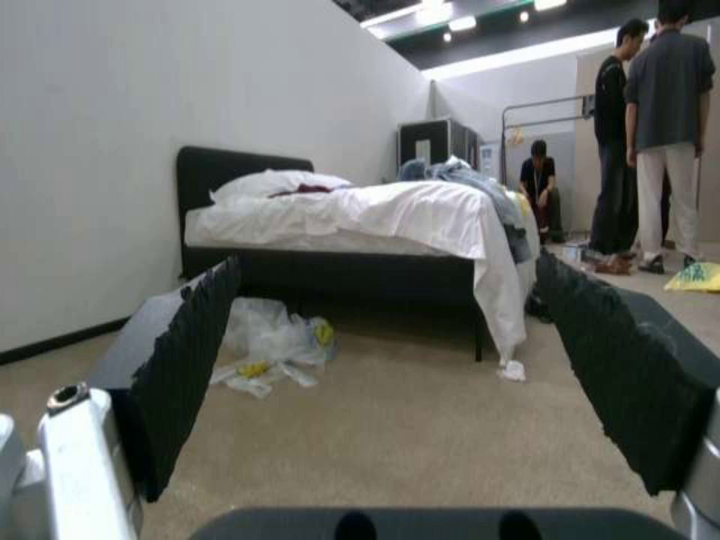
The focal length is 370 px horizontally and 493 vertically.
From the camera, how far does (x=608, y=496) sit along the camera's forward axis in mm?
812

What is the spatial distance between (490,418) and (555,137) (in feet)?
15.97

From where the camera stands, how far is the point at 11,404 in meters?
1.34

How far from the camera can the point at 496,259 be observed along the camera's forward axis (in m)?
1.42

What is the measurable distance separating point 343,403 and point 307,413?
12.7 centimetres

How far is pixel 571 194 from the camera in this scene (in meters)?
5.01

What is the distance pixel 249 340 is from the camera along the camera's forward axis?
5.223 ft

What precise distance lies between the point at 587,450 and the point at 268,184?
6.949 ft

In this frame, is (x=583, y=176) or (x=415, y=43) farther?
(x=415, y=43)

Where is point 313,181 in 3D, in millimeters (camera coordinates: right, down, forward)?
(-351, -499, 2705)

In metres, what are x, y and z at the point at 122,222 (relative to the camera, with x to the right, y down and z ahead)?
(-1.407, -0.215, 2.143)

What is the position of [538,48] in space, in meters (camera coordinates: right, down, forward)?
(2.676, -2.506, 5.434)

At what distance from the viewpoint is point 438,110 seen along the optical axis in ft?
20.16

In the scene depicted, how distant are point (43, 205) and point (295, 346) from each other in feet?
4.69

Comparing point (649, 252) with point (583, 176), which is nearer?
point (649, 252)

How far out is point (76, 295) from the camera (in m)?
1.94

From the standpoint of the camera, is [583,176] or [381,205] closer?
[381,205]

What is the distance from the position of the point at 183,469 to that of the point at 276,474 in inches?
10.14

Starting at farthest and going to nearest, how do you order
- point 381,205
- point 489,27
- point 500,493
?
point 489,27 → point 381,205 → point 500,493

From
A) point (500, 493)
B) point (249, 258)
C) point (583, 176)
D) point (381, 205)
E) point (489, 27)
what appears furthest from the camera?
point (489, 27)

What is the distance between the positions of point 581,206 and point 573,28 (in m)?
2.08

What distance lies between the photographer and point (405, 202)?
1643 mm

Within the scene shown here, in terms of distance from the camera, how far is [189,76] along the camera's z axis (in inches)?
98.49
